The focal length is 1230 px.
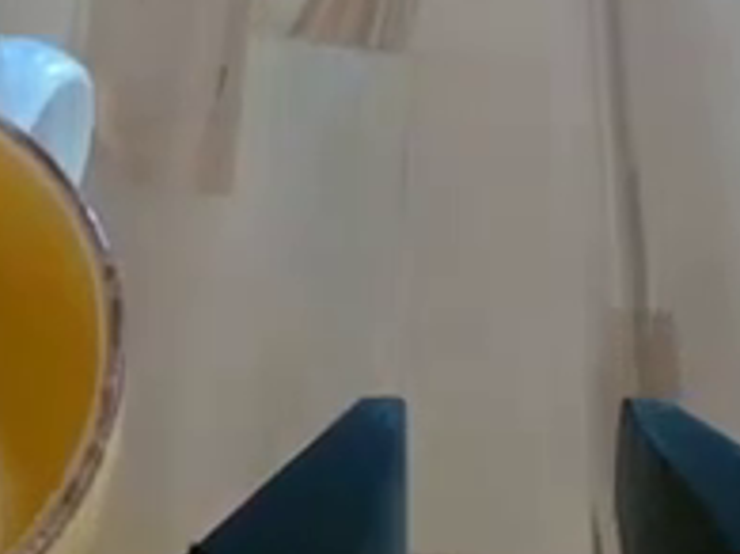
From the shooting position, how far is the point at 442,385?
283mm

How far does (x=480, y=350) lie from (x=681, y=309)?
0.179ft

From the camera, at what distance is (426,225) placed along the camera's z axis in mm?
300

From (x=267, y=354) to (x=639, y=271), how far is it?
0.096m

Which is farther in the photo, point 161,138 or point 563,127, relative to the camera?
point 563,127

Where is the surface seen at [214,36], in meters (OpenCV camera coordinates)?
(-0.039, -0.061, 0.312)

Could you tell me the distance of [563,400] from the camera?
0.288 metres

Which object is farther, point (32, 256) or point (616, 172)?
point (616, 172)

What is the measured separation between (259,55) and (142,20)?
30 mm

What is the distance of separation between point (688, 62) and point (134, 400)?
17.7 cm

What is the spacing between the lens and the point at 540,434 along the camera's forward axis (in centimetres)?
28.3

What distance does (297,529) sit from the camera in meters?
0.079

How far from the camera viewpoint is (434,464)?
0.275m

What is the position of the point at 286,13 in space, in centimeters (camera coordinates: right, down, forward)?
(-2.1, -6.8, 31.9)

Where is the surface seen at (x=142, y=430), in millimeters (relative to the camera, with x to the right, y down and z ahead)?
(-48, 33, 266)

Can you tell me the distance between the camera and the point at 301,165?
30.0 cm

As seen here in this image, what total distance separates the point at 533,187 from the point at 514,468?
0.074 meters

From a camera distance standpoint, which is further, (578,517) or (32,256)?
(578,517)

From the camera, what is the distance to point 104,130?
0.966ft

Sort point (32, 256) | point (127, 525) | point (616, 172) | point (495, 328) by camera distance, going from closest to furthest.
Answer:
point (32, 256), point (127, 525), point (495, 328), point (616, 172)

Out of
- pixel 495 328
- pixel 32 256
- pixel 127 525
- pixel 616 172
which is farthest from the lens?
pixel 616 172

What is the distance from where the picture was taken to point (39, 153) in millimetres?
174
